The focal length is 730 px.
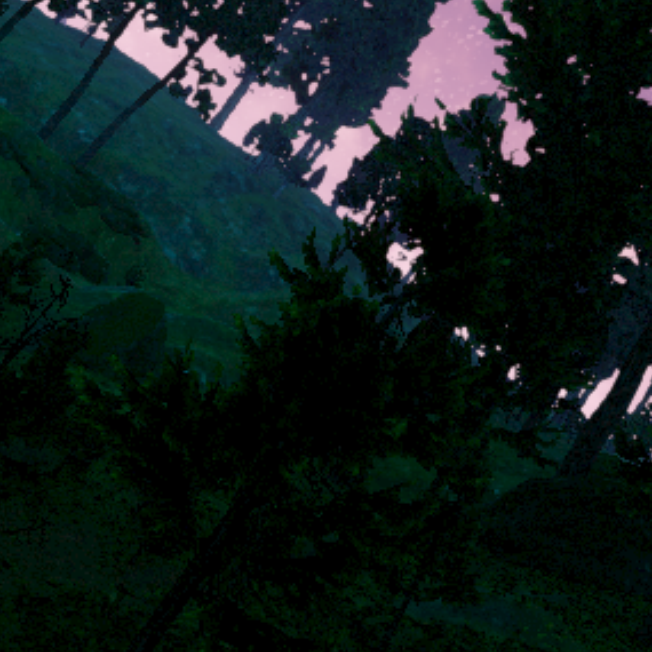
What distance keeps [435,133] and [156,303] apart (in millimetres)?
21133

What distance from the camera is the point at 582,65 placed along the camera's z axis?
52504 mm

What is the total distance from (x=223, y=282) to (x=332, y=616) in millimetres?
67789

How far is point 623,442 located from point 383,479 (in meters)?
20.0

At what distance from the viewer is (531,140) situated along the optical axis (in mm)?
39726

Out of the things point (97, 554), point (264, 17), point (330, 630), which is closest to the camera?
point (330, 630)

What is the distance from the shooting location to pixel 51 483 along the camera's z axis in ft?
94.9

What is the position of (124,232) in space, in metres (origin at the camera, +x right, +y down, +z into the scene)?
(-17.47, -8.95, 70.28)

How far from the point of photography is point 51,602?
21.0 meters

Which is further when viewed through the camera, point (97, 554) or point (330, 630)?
point (97, 554)

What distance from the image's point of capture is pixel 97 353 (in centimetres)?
4275

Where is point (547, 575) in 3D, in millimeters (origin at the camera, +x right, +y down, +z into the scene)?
(11191, 12218, 36244)

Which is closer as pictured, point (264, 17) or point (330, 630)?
point (330, 630)

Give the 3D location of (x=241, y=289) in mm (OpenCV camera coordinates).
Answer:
(-8321, -4367, 81145)

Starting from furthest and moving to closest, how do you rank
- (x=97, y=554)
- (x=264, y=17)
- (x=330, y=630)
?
1. (x=264, y=17)
2. (x=97, y=554)
3. (x=330, y=630)

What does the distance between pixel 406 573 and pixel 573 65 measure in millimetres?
40262

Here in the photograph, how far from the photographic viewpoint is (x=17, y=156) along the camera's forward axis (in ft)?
211

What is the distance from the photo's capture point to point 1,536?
80.8 feet

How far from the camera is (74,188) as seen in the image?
222ft

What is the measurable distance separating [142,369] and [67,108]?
41506mm

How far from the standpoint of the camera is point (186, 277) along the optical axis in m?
77.0

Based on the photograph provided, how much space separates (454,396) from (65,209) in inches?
2407
